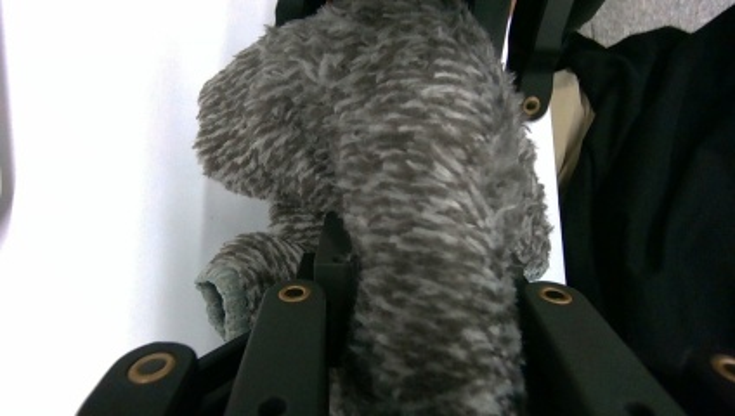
(1) Order the spot at (392, 205) and the spot at (108, 181) by distance to the camera: which is closest?
Solution: spot at (392, 205)
(2) depth of the spot at (375, 364)
Measure in cm. Just the number.
Solution: 6.9
(3) At what distance from the camera does the spot at (203, 333) appear in cm? Just the number.
Solution: 17.2
(4) Is the spot at (33, 125) out past 30 centimetres from the camera?
Solution: No
(5) Say the depth of the spot at (359, 328). Measure in cm. Just the number.
Solution: 7.3
(6) I want to know how far the spot at (650, 130) is from the camera. Measure in cm. Just the number.
Solution: 26.3
